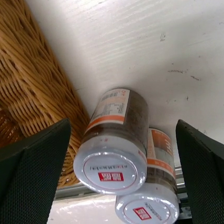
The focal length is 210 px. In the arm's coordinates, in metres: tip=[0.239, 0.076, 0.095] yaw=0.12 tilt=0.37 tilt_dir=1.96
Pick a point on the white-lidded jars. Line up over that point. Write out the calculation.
White-lidded jars: pixel (114, 142)
Where the gripper would land: (134, 76)
Gap right in the picture ≈ -0.006 m
Gap up in the picture ≈ -0.016 m
Picture right, in the arm's axes = (cos(yaw), sin(yaw)) = (cos(0.12), sin(0.12)) = (0.993, 0.120)
Picture up, in the arm's axes = (-sin(yaw), cos(yaw)) = (-0.120, 0.993)
Move = gap right × picture right + gap up × picture up = -0.006 × (0.993, 0.120) + (-0.016) × (-0.120, 0.993) = (-0.004, -0.017) m
Target = tip + move = (0.239, 0.076) + (-0.004, -0.017) = (0.235, 0.059) m
Length of the move = √((-0.004)² + (-0.017)²) = 0.017 m
Already lined up (within 0.02 m)? 0.017 < 0.02, so yes
